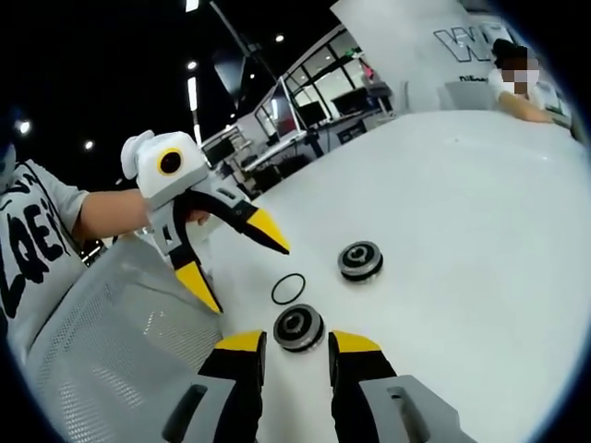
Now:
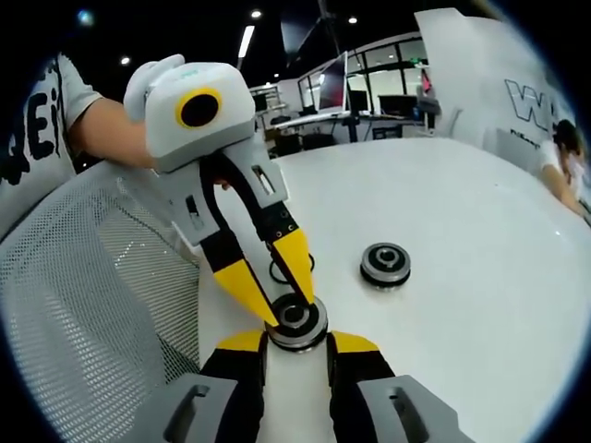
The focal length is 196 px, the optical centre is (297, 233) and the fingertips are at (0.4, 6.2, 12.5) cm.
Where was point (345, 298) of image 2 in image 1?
[333, 299]
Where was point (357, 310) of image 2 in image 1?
[346, 306]
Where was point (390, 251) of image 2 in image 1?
[359, 249]
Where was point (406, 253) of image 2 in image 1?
[374, 244]
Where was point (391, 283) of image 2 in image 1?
[367, 274]
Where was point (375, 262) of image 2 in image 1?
[349, 262]
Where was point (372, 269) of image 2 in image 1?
[348, 269]
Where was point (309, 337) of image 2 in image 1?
[307, 337]
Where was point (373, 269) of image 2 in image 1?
[349, 268]
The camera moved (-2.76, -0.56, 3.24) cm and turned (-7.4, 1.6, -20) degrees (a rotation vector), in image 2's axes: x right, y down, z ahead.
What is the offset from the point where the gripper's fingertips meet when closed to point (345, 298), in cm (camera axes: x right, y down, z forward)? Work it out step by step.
In image 1: (333, 299)
Lens distortion: too large to triangulate
Estimated depth ≈ 14.2 cm
Right of the camera ≈ 3.7 cm
Down from the camera ≈ 5.0 cm
From the fingertips = (right, down, depth) - fingertips = (3.7, 5.0, 14.2) - (0.4, 6.2, 12.5) = (3.3, -1.2, 1.7) cm
Would closing now pinch that exact spot? no
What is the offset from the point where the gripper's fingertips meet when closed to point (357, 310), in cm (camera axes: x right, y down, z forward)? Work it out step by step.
In image 1: (346, 306)
Lens distortion: too large to triangulate
Estimated depth ≈ 13.1 cm
Right of the camera ≈ 4.4 cm
Down from the camera ≈ 5.6 cm
From the fingertips = (right, down, depth) - fingertips = (4.4, 5.6, 13.1) - (0.4, 6.2, 12.5) = (4.0, -0.6, 0.6) cm
Would closing now pinch that exact spot? maybe
